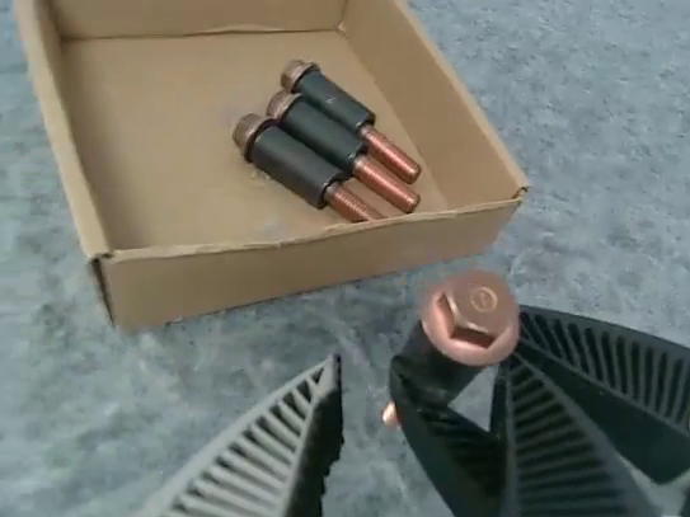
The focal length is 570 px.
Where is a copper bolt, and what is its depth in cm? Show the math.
Pixel: (385, 151)
Edges: (359, 130), (417, 177)
Apparent size = √((417 − 359)² + (177 − 130)²) = 75 px
Actual size ≈ 3.5 cm
Depth = focal length × actual size / apparent size = 570 × 3.5 / 75 = 26.6 cm
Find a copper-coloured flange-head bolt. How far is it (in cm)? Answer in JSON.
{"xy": [303, 76], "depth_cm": 27.7}
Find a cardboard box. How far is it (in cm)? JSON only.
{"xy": [221, 57], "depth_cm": 29.8}
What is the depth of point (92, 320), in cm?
21.4
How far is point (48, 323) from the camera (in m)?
0.210
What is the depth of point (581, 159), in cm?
36.6
